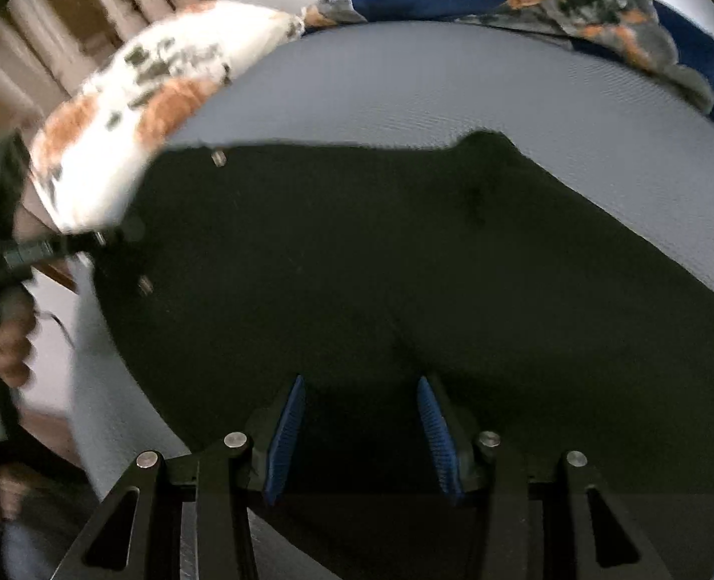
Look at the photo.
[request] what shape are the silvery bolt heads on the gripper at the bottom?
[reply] they're round.
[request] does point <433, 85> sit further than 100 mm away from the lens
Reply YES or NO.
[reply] YES.
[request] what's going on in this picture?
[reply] a gripper with blue-padded fingers is held over a dark piece of cloth spread on a grey surface, with floral fabrics behind it and another gripper-like device reaching in from the left.
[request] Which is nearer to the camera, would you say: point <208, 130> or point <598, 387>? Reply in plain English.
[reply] That would be point <598, 387>.
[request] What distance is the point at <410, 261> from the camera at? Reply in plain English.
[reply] It's about 139 mm away.
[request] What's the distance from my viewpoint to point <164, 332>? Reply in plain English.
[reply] Around 164 mm.
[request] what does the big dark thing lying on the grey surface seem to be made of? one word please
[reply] fabric
